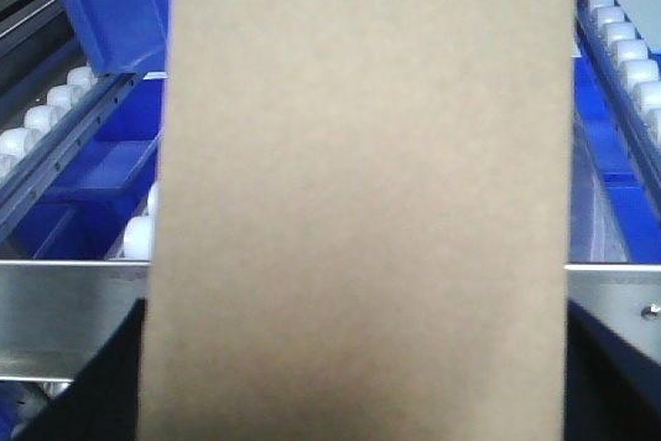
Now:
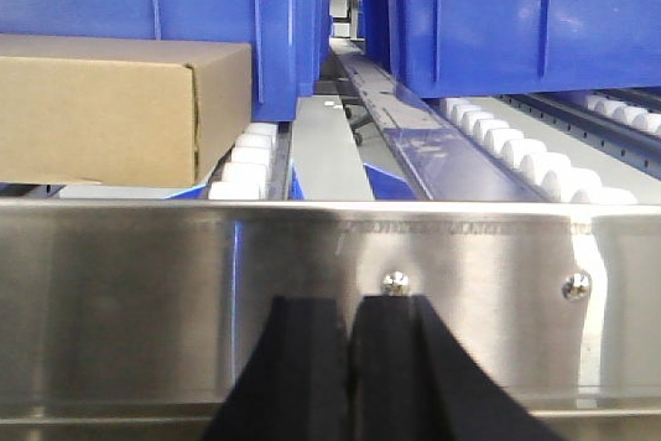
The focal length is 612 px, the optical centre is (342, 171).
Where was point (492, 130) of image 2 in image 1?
[644, 80]
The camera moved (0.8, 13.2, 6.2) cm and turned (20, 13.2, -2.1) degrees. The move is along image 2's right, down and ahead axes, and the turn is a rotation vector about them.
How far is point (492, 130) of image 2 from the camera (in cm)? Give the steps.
In image 1: (644, 80)
Lens distortion: small
Without the rotation = (644, 80) rotated by (-20, -13.2, 2.1) degrees = (485, 304)
Disparity in y = 304 - 130 = 174 px
Pixels from centre = 304 - 171 = 133 px
Depth = (focal length * move down - pixels from centre * move ahead) / disparity = (612 * 13.2 - 133 * 6.2) / 174 = (8078.4 - 824.6) / 174 = 7253.8 / 174 = 41.7 cm
